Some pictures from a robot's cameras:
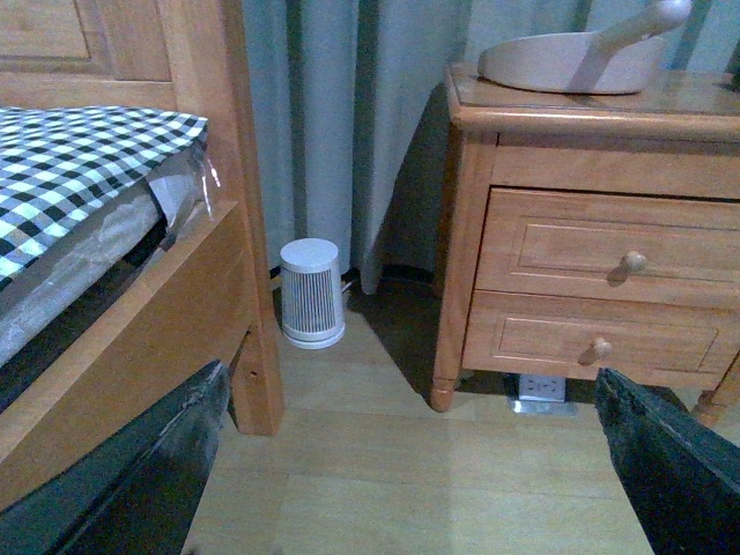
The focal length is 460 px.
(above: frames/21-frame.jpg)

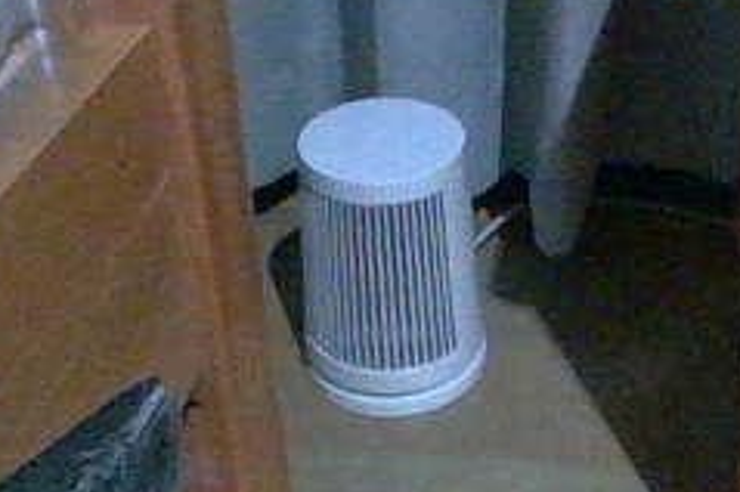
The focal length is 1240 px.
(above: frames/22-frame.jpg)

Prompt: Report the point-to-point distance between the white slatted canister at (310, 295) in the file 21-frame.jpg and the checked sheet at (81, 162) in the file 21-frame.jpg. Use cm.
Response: 57.0 cm

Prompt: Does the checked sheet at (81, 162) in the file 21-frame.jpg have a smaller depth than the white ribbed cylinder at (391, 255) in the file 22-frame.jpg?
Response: Yes

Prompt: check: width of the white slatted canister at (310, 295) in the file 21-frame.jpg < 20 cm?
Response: Yes

